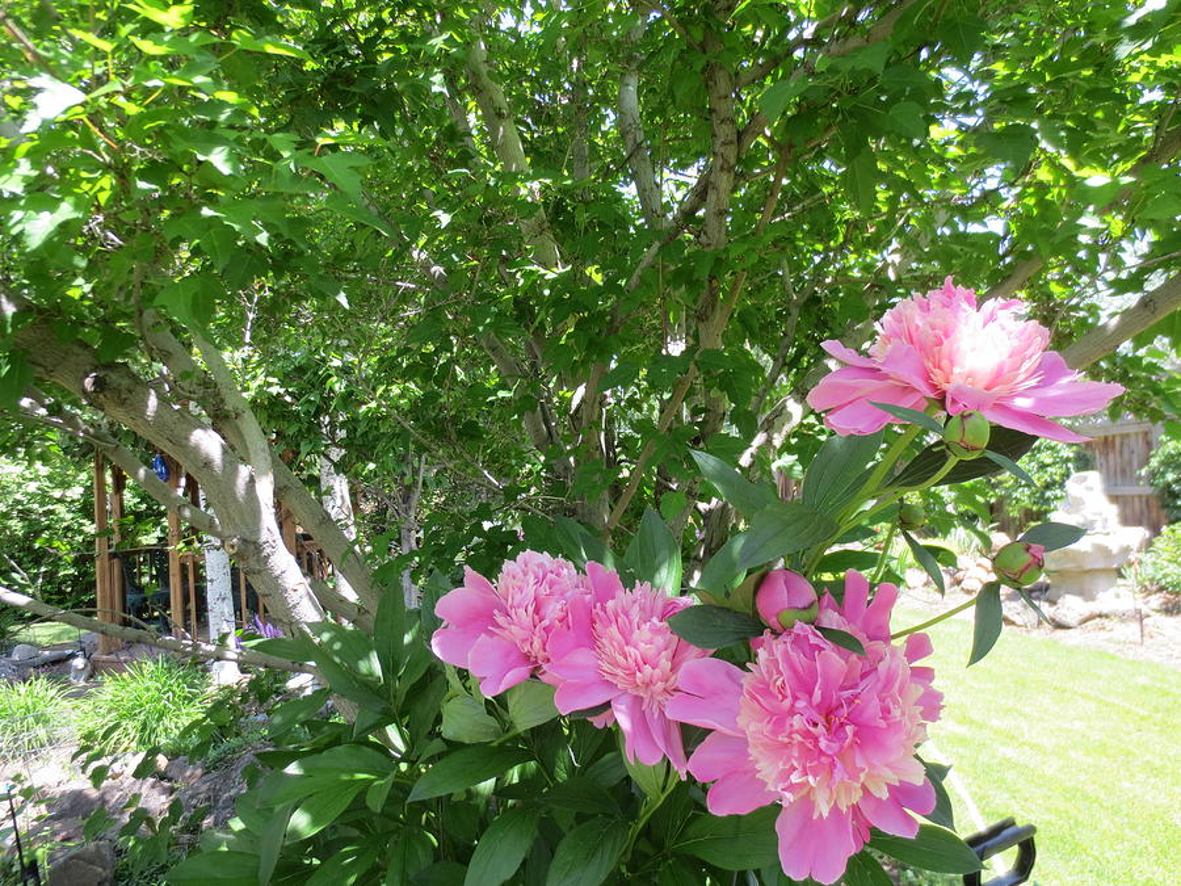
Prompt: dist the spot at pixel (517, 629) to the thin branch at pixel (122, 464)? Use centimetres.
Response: About 166.7 centimetres

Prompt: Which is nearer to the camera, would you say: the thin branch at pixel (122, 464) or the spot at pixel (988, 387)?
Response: The spot at pixel (988, 387)

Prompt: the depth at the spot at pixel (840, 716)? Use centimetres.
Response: About 173.9 centimetres

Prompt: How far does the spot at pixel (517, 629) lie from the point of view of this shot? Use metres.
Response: About 1.849 metres

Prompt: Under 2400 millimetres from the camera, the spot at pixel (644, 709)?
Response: Yes

